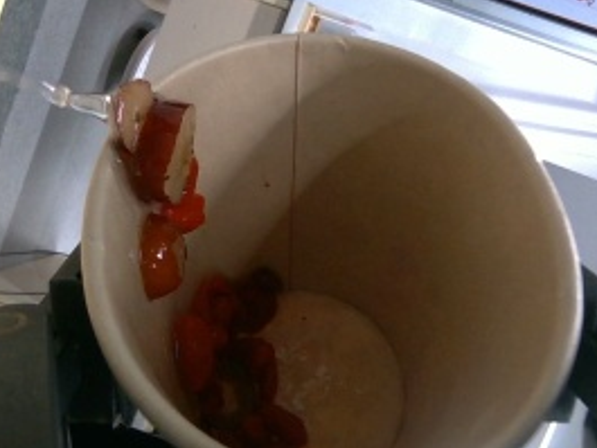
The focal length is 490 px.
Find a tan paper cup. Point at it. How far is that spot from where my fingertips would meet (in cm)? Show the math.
Where the fingertips would meet: at (298, 224), depth ≈ 11.2 cm
Tan paper cup: at (375, 187), depth ≈ 12.5 cm
Forward = object depth - fingertip depth = 12.5 - 11.2 = 1.3 cm
Right of the fingertips ≈ 2.1 cm
Down from the fingertips ≈ -0.9 cm
Straight-line distance = √(forward² + right² + down²) = √(1.3² + 2.1² + (-0.9)²) = 2.6 cm
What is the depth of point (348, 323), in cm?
15.7
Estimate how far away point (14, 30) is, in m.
1.325
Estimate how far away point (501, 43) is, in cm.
135.2
